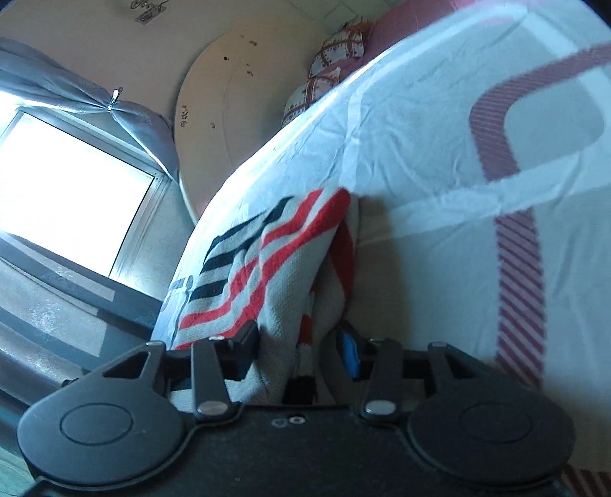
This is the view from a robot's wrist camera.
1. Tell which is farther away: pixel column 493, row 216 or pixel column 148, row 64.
Pixel column 148, row 64, I'd say.
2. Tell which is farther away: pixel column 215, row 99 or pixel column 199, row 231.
Pixel column 215, row 99, I'd say.
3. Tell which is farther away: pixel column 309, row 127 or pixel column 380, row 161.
Pixel column 309, row 127, I'd say.
